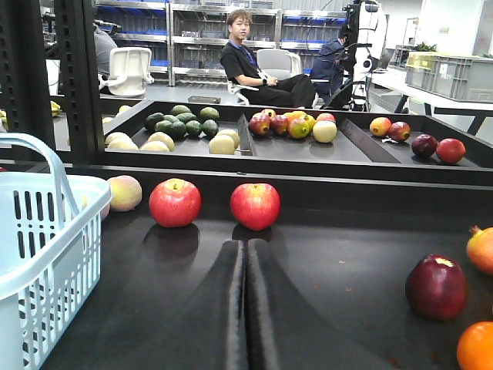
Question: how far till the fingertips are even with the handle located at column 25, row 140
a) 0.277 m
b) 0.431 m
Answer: a

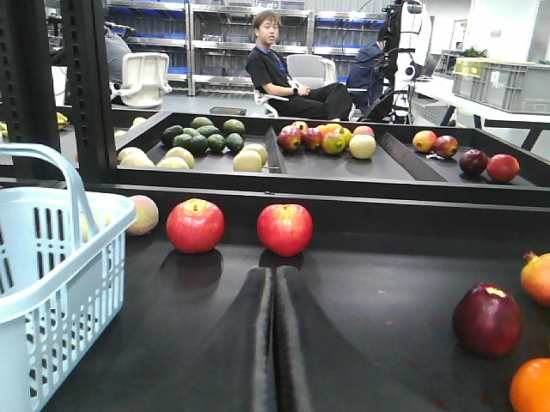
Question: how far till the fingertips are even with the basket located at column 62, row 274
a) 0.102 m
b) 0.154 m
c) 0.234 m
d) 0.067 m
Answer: c

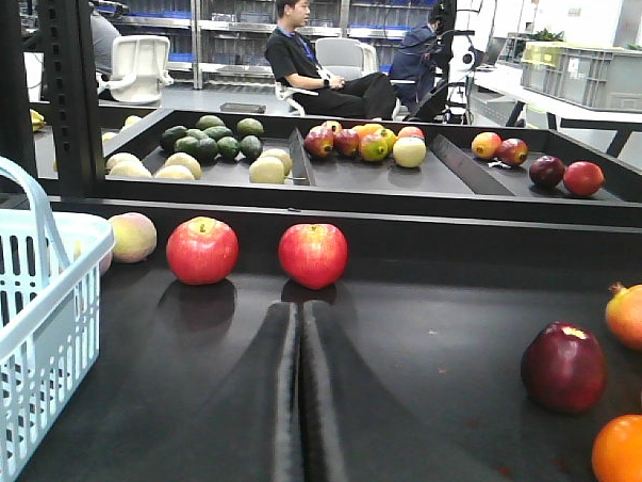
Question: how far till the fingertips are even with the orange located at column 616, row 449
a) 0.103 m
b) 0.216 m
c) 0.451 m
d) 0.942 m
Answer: b

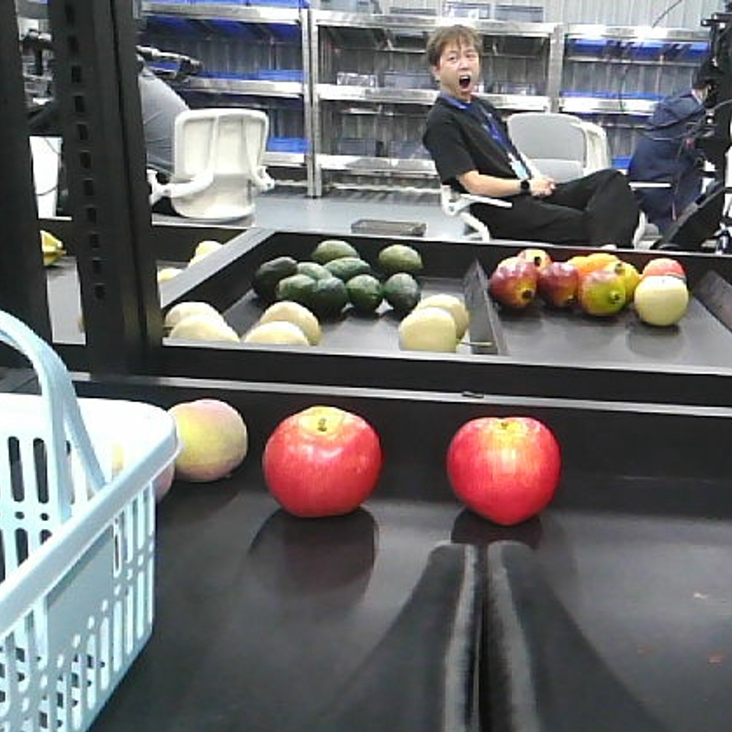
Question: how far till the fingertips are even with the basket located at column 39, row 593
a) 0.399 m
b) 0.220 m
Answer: b

